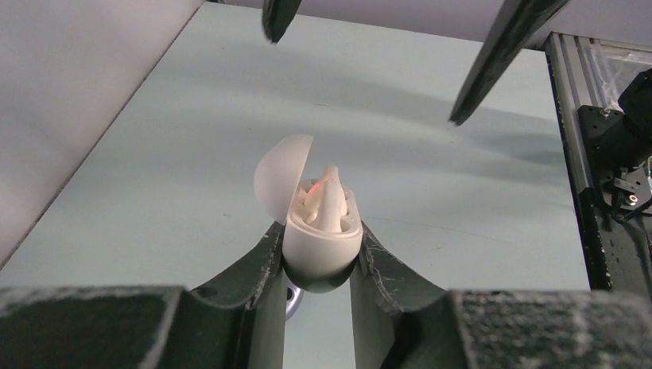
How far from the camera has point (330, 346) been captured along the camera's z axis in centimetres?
37.3

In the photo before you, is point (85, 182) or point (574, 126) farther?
point (574, 126)

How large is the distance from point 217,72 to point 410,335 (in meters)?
0.640

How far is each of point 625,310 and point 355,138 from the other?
0.508 metres

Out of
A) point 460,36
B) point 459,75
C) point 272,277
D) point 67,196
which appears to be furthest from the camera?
point 460,36

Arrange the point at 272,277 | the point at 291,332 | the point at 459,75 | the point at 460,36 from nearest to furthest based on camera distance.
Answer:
the point at 272,277 < the point at 291,332 < the point at 459,75 < the point at 460,36

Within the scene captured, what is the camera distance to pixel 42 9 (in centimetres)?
41.4

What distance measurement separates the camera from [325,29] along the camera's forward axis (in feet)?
2.252

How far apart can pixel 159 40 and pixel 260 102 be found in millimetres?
238

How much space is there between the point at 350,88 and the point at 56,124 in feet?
1.434

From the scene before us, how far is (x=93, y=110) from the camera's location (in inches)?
20.16

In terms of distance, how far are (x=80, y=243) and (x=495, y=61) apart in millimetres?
503

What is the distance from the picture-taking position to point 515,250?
43.8 cm

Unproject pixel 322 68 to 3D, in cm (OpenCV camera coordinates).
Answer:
(-0.6, -21.0, 62.3)

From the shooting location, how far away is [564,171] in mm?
509

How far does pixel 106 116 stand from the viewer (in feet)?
1.759

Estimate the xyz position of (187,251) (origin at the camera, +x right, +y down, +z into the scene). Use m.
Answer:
(-0.175, 0.085, 0.430)

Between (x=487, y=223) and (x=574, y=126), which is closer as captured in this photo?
(x=487, y=223)

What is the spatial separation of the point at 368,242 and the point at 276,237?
3.2 cm

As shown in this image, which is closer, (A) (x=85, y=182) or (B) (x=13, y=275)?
(B) (x=13, y=275)

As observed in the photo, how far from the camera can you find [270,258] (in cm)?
9.9

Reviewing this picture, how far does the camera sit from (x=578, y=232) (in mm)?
454

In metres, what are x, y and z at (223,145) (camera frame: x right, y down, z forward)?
(-0.157, -0.060, 0.523)
